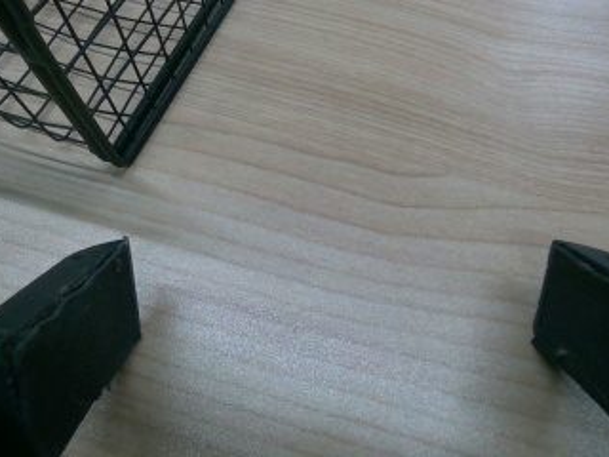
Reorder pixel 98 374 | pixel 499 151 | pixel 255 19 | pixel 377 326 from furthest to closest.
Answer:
pixel 255 19 > pixel 499 151 > pixel 377 326 > pixel 98 374

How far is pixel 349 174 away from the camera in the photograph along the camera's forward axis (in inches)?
4.53

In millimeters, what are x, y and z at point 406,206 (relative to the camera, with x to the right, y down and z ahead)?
(27, -6, 110)

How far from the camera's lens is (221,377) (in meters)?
0.090

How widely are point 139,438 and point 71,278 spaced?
4.1 cm

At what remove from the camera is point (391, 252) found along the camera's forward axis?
10.4 centimetres

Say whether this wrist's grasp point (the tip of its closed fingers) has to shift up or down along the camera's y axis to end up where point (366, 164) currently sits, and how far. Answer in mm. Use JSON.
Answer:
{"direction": "up", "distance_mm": 24}

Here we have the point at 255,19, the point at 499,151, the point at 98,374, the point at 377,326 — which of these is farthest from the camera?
the point at 255,19

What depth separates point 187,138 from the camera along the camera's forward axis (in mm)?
120

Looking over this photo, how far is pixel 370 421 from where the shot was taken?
0.087 m

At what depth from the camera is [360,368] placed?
0.300 feet

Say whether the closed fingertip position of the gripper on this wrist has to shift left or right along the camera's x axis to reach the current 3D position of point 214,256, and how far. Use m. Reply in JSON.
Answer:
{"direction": "left", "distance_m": 0.030}

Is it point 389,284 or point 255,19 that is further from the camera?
point 255,19

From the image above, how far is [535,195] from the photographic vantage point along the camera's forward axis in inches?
4.42

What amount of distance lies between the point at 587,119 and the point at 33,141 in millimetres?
165

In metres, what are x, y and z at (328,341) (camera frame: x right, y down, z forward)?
(0.005, 0.026, 0.094)

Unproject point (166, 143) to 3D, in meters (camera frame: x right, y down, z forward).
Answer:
(-0.040, -0.025, 0.119)

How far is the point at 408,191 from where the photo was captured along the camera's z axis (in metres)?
0.113

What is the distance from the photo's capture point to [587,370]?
0.073 m

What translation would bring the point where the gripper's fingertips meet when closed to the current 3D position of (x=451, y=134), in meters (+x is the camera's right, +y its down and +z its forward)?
(0.036, -0.034, 0.009)

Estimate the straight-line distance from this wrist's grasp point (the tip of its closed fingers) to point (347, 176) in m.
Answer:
0.021

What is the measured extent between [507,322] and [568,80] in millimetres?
86

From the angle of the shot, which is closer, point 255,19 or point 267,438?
point 267,438

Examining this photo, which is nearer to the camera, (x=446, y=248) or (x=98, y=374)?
(x=98, y=374)

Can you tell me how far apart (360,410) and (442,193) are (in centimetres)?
6.0

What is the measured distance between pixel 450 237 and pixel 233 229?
0.183 feet

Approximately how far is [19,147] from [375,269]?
107 millimetres
